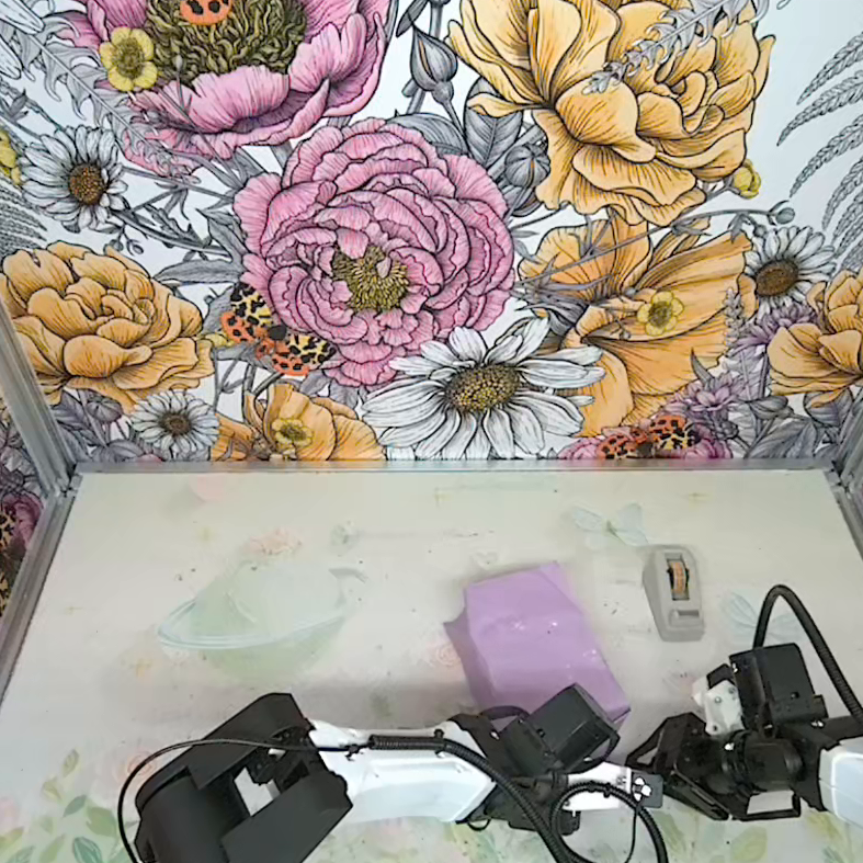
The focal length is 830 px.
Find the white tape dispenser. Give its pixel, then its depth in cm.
(668, 577), 106.1 cm
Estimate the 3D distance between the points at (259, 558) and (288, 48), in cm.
60.5
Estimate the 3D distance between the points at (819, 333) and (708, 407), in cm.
17.2
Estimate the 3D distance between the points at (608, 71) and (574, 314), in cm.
29.5
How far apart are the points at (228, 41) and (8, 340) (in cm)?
48.8
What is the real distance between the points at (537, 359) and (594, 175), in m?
0.25
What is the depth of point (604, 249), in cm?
102.9
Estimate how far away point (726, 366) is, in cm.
116.8
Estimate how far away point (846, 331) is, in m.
1.12
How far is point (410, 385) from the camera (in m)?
1.18
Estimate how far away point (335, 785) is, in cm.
50.3
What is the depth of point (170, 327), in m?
1.11
